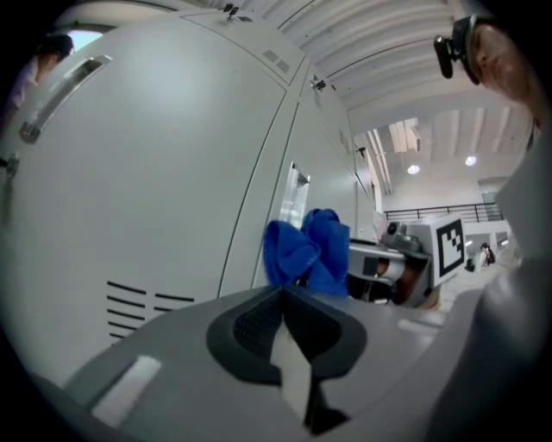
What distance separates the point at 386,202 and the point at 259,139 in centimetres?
639.1

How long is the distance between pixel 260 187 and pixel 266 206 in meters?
0.02

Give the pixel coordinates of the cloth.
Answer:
(309, 252)

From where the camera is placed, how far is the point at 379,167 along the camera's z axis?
3669mm

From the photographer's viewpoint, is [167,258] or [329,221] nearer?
[167,258]

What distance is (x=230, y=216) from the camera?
4.23 inches

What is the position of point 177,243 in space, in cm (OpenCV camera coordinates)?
(-7.1, 1.5, 7.9)

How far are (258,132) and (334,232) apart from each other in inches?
5.34

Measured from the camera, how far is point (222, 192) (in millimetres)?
103

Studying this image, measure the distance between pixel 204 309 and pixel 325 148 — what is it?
30.8 centimetres

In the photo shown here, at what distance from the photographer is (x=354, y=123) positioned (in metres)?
1.14

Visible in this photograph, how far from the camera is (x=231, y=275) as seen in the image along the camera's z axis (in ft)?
0.34

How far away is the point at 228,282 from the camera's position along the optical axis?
0.10 m

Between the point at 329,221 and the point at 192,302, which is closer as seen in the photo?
the point at 192,302

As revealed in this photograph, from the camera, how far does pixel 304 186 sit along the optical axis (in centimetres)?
17.8

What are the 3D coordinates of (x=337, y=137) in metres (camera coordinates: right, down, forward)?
(0.169, -0.235, 0.307)

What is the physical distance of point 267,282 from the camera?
12.9 cm
